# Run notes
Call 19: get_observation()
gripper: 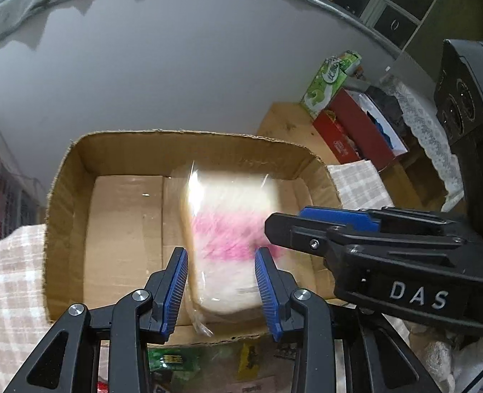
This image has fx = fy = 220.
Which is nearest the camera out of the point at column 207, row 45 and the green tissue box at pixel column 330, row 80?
point at column 207, row 45

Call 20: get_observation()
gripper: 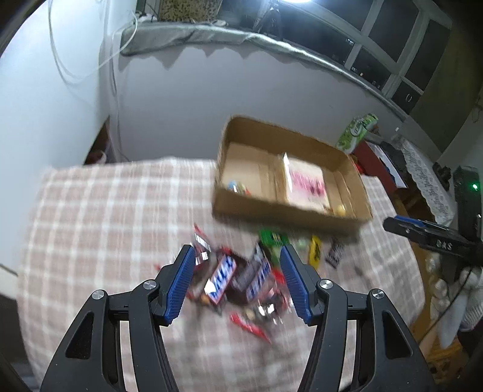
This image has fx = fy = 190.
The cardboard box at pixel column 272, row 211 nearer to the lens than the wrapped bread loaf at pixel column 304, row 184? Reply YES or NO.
YES

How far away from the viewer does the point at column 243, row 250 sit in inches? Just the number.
9.2

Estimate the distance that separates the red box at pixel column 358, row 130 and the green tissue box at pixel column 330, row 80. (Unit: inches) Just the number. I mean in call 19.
8.1

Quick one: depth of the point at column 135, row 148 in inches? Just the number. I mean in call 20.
27.2

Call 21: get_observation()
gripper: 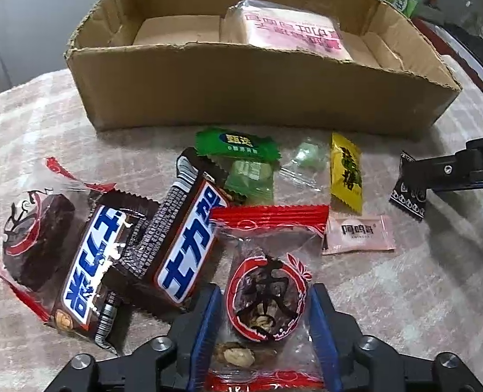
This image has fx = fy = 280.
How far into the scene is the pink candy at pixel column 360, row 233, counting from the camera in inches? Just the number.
5.6

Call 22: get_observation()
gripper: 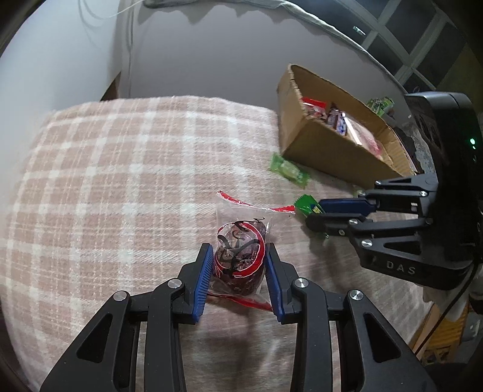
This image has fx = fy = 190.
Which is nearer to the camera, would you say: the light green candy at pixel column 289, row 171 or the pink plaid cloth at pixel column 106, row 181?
pink plaid cloth

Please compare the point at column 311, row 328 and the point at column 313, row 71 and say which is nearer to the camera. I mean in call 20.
point at column 311, row 328

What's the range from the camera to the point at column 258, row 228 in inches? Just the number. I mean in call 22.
4.2

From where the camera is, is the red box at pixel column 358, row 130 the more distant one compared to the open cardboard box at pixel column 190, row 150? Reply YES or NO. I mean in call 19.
YES

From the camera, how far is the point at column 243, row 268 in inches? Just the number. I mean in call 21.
4.1

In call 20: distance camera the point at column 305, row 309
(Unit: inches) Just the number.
2.6

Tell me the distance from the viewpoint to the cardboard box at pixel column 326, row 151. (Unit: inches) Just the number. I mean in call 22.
7.0

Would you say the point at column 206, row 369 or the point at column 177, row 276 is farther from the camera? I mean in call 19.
point at column 206, row 369

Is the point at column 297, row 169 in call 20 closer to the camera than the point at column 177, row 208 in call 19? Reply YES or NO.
NO

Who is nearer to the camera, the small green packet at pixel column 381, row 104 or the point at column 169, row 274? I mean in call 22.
point at column 169, row 274

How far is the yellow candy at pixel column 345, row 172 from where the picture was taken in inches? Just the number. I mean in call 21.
5.8

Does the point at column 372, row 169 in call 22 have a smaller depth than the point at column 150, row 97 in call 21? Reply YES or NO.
NO

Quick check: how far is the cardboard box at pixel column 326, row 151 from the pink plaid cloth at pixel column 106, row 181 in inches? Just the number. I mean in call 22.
8.5

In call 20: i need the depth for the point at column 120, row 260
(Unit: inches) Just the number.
7.2

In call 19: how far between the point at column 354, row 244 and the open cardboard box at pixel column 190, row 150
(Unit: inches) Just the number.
6.8

